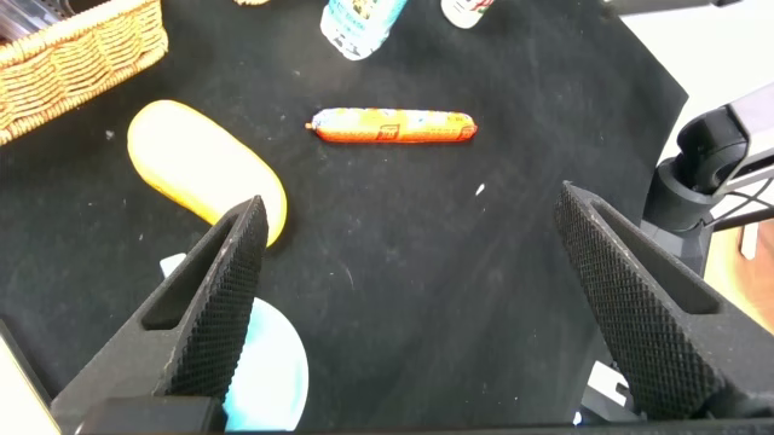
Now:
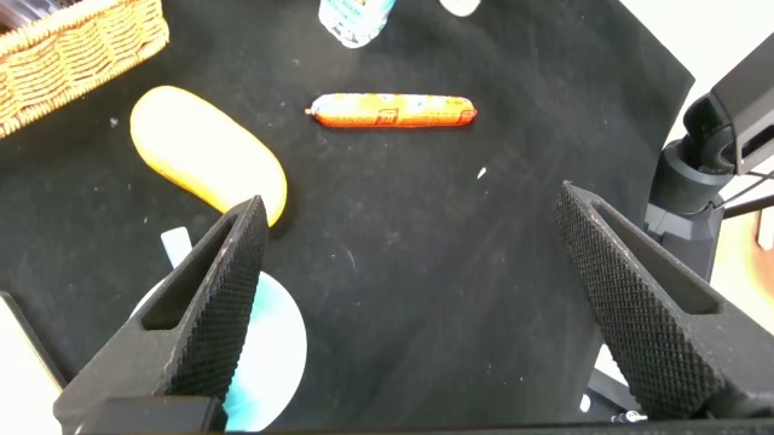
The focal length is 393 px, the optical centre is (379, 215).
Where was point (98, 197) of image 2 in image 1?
[92, 213]
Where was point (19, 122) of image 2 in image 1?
[11, 134]
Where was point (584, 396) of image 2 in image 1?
[577, 413]
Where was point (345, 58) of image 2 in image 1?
[346, 71]
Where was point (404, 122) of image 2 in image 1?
[405, 138]
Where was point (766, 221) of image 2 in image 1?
[749, 233]
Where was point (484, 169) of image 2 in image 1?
[482, 186]
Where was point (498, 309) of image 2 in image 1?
[494, 328]
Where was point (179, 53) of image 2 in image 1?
[178, 63]
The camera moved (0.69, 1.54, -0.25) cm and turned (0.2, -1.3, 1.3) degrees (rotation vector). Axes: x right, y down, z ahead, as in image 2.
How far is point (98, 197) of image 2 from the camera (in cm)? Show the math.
Same point in image 1: (92, 213)
Lens distortion: small
With the camera's turn undone = (92, 213) rotated by (-0.2, 1.3, -1.3) degrees = (105, 221)
Disparity in y = 221 - 197 = 24 px
Pixels from centre = 221 - 215 = 6 px
Depth = (focal length * move down - pixels from centre * move ahead) / disparity = (393 * 1.54 - 6 * (-0.25)) / 24 = (605.22 - (-1.5)) / 24 = 606.72 / 24 = 25.3 cm
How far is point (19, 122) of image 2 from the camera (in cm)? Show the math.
Same point in image 1: (11, 134)
Lens distortion: small
With the camera's turn undone = (11, 134) rotated by (-0.2, 1.3, -1.3) degrees = (26, 145)
Disparity in y = 145 - 122 = 23 px
Pixels from centre = 145 - 215 = -70 px
Depth = (focal length * move down - pixels from centre * move ahead) / disparity = (393 * 1.54 - (-70) * (-0.25)) / 23 = (605.22 - 17.5) / 23 = 587.72 / 23 = 25.6 cm
